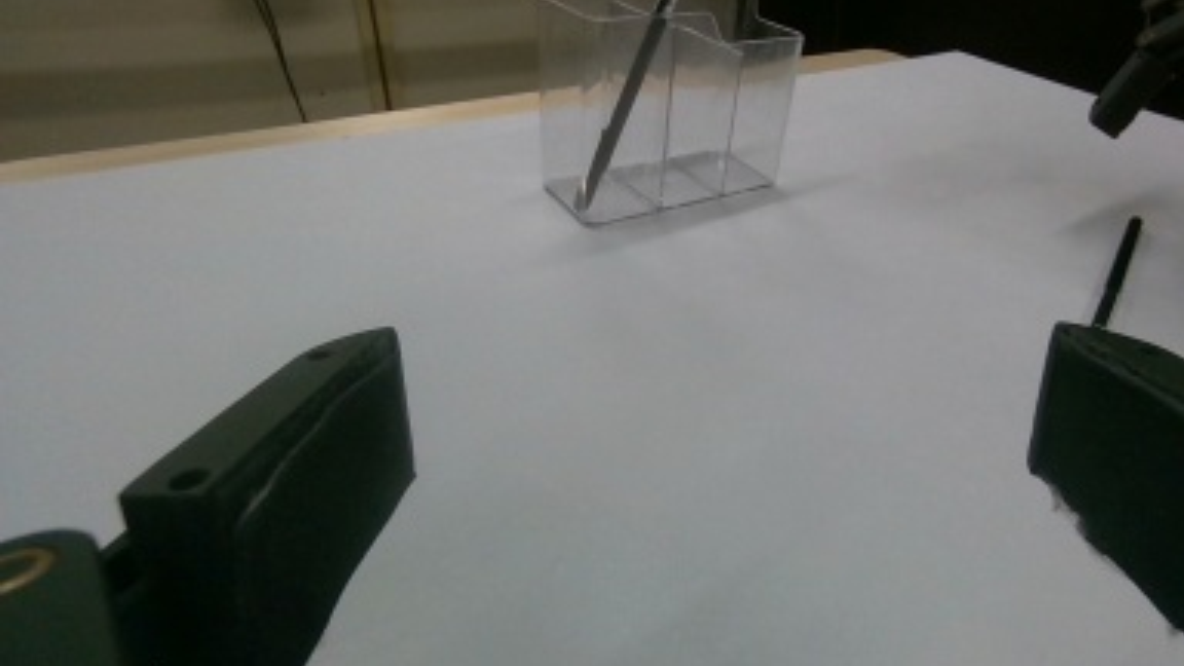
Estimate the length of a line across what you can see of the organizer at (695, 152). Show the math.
Actual span ≈ 13.1 cm
Edges: (543, 107), (789, 98)
Span in pixels = √((789 - 543)² + (107 - 98)²) = 246 px
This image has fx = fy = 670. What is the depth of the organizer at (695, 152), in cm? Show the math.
Distance from the camera = focal length × actual span / span in pixels = 670 × 13.1 / 246 = 35.7 cm
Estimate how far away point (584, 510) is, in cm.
20.0
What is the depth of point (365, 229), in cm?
32.3
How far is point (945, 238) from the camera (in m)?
0.355
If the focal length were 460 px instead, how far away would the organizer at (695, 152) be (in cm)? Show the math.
Distance from the camera = focal length × actual span / span in pixels = 460 × 13.1 / 246 = 24.5 cm
